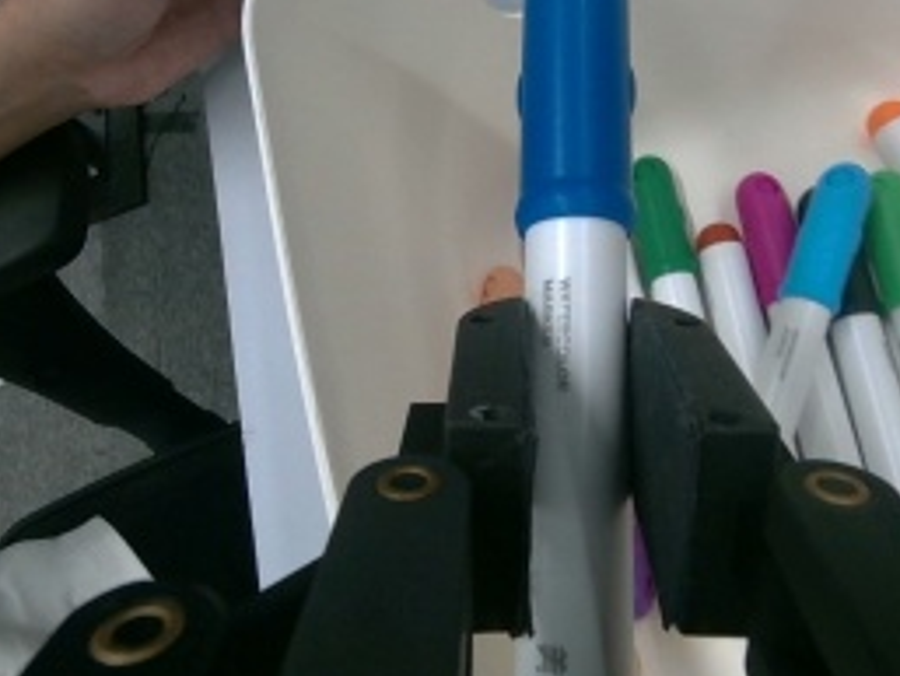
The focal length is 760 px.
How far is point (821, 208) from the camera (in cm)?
21.9
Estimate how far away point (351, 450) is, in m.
0.12
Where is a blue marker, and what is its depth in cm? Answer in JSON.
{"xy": [576, 208], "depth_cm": 10.4}
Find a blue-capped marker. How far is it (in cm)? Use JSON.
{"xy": [828, 243], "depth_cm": 21.4}
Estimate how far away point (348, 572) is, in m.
0.06
